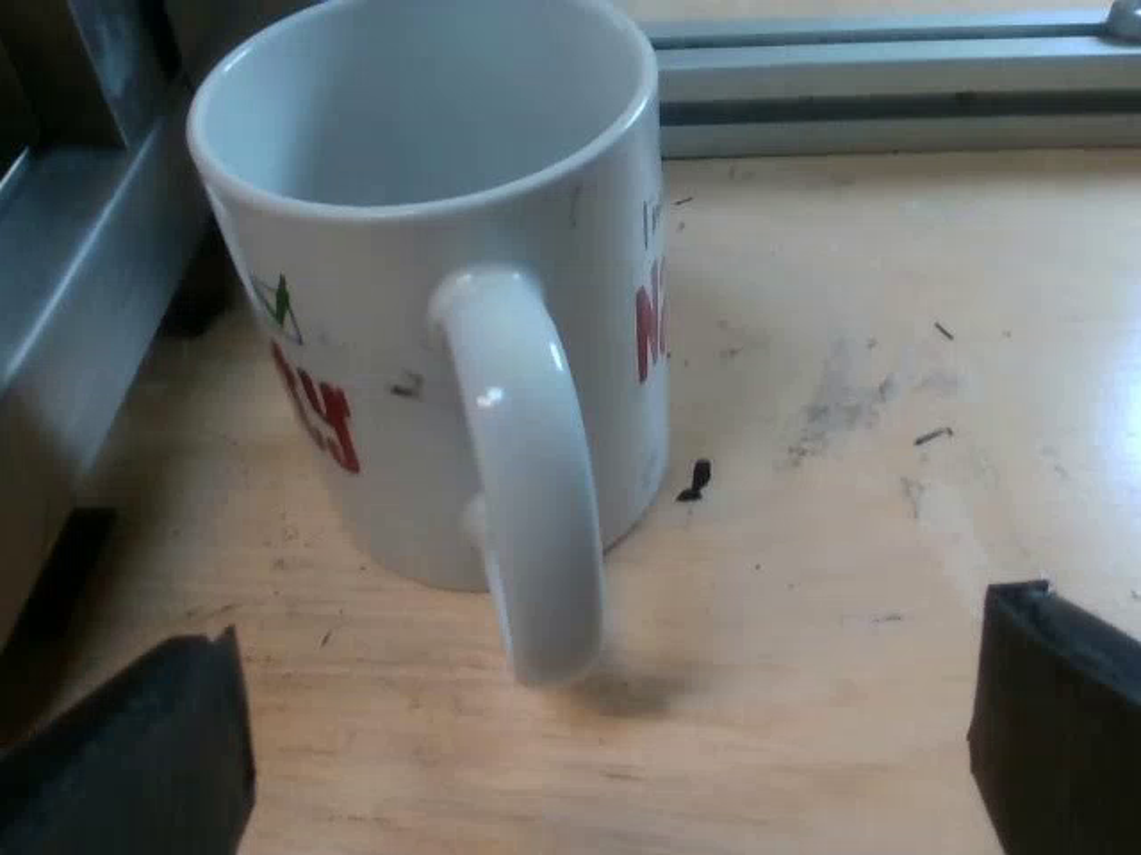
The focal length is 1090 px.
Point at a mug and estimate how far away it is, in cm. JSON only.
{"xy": [428, 357], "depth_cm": 18.5}
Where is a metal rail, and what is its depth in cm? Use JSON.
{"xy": [892, 81], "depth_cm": 31.9}
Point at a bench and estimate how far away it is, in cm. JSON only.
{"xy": [856, 535], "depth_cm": 23.7}
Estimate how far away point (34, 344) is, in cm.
22.5
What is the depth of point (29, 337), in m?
0.224
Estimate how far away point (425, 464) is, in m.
0.207
